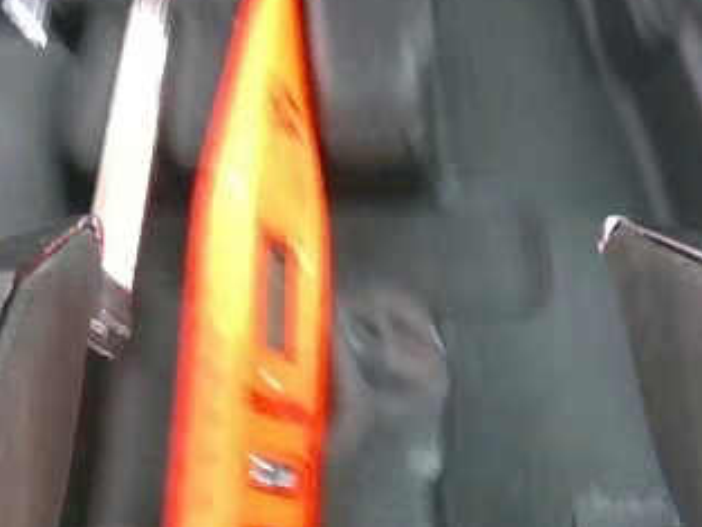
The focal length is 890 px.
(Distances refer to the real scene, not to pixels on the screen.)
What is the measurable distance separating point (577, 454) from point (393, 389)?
0.028 m

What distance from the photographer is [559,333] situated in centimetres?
12.6

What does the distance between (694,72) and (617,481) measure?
58mm

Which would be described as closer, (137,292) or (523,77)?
(137,292)

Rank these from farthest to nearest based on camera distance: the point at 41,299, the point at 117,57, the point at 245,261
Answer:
1. the point at 117,57
2. the point at 245,261
3. the point at 41,299

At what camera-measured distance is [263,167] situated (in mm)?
111

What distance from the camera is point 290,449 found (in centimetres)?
10.1

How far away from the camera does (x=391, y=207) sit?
134mm

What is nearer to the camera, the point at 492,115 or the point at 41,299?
the point at 41,299

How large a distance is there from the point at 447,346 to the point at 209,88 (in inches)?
2.00

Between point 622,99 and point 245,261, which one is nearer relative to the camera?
point 245,261

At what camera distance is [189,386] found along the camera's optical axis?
0.317ft

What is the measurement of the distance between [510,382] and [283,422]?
36 millimetres

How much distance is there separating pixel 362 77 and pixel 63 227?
0.050m

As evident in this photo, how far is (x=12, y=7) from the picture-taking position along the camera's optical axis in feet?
0.440

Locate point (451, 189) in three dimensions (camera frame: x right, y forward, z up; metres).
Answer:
(0.015, 0.137, 0.011)

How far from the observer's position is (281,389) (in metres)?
0.102

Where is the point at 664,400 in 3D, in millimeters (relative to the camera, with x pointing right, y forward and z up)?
(32, 96, -14)

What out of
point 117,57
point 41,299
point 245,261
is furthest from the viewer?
point 117,57

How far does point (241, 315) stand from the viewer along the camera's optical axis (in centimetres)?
10.0

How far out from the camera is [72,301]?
96mm

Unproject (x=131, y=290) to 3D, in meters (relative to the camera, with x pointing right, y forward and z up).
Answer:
(-0.030, 0.118, -0.004)
